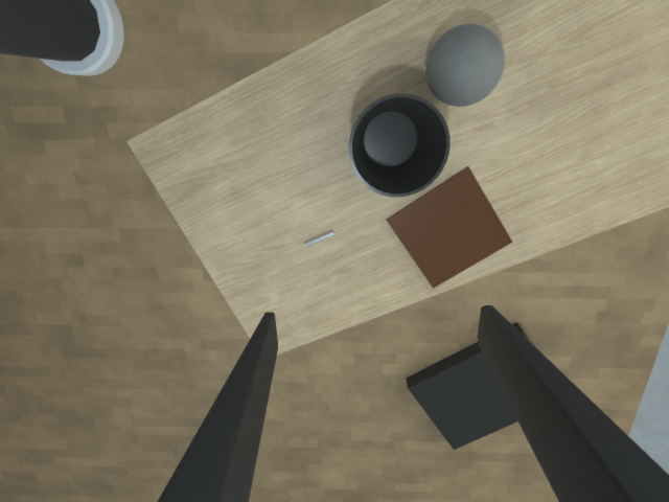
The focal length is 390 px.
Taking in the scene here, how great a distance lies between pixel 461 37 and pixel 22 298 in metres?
0.573

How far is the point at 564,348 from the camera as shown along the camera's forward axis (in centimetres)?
49.1

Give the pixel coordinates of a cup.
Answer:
(399,144)

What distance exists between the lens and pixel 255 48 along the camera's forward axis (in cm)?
38.0

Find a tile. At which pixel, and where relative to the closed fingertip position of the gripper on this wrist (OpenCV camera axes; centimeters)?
[450, 228], offset (11.6, -4.6, 32.3)

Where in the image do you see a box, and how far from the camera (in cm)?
(462, 396), 49.7 cm

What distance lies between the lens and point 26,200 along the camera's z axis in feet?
1.456

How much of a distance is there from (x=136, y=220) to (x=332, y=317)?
256 millimetres

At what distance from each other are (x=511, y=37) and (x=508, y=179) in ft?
0.443

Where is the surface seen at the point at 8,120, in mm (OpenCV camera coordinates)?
(-343, -137, 413)

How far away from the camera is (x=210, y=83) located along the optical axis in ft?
1.289

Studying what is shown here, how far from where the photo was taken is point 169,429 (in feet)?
1.842

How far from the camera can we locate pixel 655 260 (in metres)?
0.445

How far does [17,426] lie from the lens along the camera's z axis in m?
0.569

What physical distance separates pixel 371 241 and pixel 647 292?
0.330 metres

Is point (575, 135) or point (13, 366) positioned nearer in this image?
point (575, 135)

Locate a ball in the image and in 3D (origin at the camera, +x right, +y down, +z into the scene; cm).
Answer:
(465, 65), at (10.7, -15.1, 31.9)

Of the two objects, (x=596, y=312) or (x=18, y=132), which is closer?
(x=18, y=132)

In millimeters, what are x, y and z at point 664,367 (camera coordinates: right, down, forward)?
(1306, 461, 1551)

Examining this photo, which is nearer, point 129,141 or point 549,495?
point 129,141

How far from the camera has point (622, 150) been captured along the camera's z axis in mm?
402
